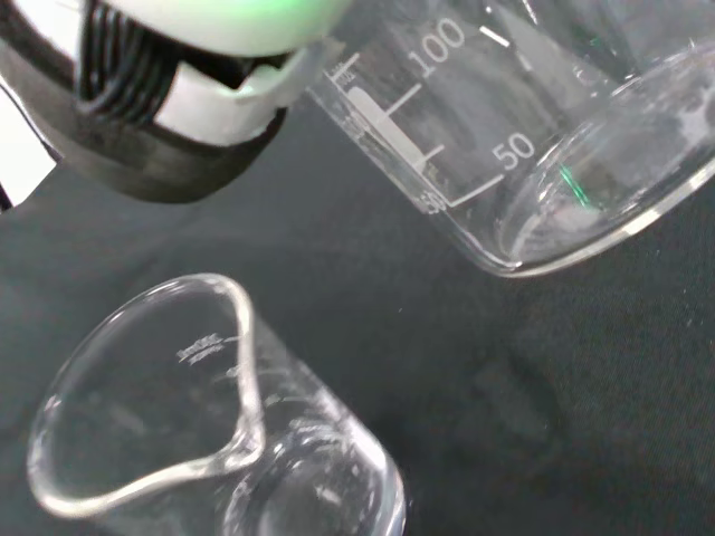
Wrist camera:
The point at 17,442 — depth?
The point at 17,442 sits 0.358 m from the camera.

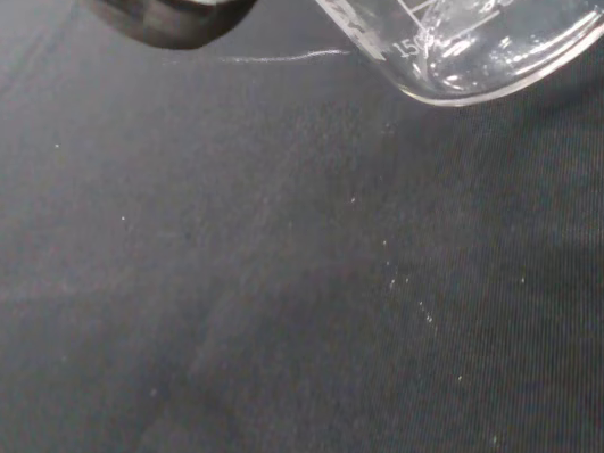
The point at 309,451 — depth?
The point at 309,451 sits 0.150 m from the camera.

